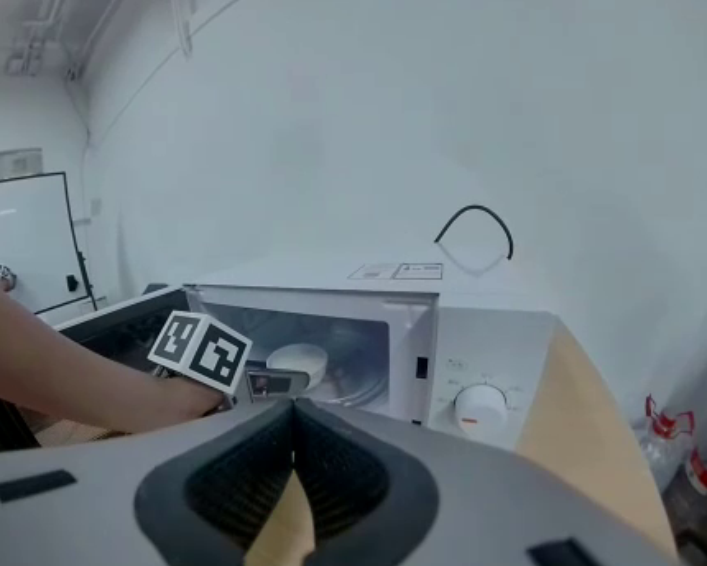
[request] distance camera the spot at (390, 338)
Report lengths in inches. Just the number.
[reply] 8.7
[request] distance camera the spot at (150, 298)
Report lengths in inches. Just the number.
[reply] 9.9
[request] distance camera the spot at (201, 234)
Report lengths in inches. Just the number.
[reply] 39.8
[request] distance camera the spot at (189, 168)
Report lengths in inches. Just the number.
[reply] 36.6
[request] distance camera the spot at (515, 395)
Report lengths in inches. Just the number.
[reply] 6.5
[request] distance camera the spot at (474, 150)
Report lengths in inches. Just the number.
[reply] 23.5
